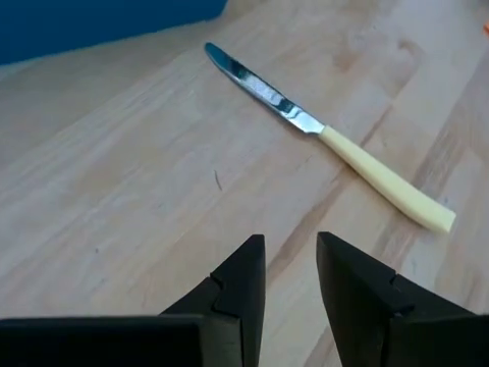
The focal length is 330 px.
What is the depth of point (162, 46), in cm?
23.1
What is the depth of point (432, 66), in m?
0.314
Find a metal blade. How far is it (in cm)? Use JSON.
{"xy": [230, 66], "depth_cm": 23.8}
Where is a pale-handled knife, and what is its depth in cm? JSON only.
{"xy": [421, 208], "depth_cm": 22.5}
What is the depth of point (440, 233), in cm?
23.5
